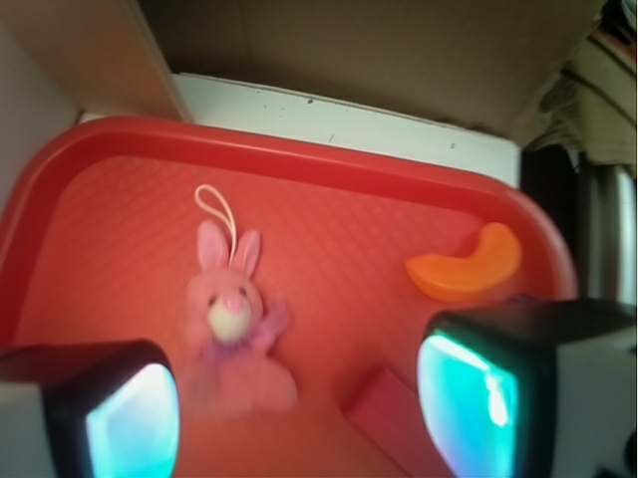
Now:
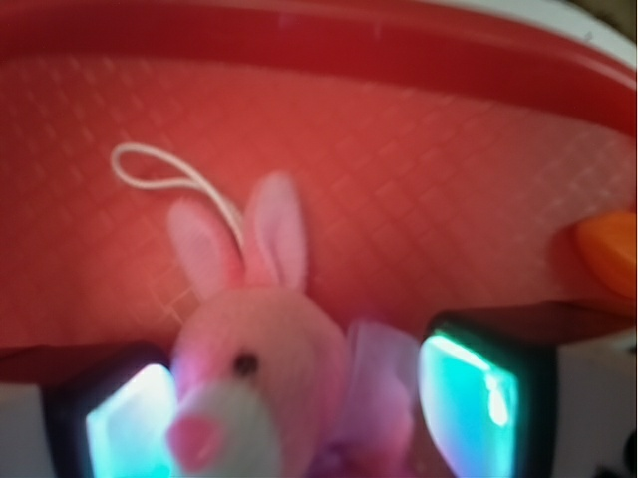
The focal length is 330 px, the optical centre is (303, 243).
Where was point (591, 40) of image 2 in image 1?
[451, 146]
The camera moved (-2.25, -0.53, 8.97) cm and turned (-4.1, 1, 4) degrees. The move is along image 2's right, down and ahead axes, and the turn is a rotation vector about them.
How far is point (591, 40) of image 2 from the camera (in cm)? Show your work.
Same point in image 1: (451, 146)
Lens distortion: too large to triangulate
Depth by eye ≈ 10.3 cm
